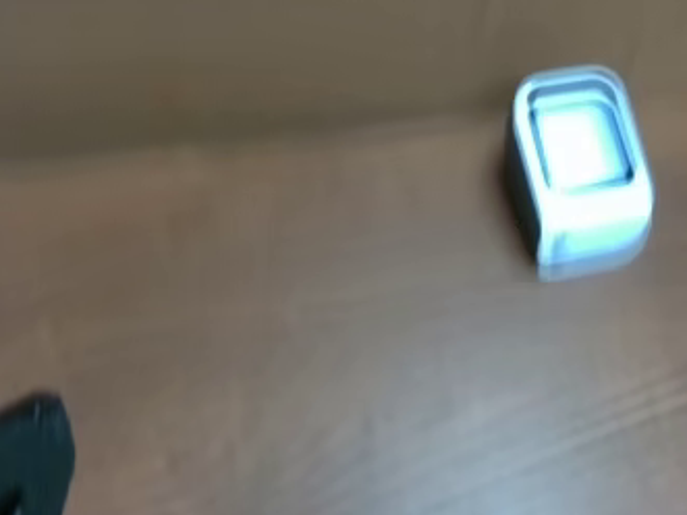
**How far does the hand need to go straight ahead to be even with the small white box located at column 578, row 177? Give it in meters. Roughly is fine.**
Something like 0.38 m.

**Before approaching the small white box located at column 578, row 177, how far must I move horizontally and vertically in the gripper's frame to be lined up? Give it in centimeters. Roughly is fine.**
The sideways and vertical offset from the gripper's axis to the small white box located at column 578, row 177 is 12 cm right and 13 cm down.

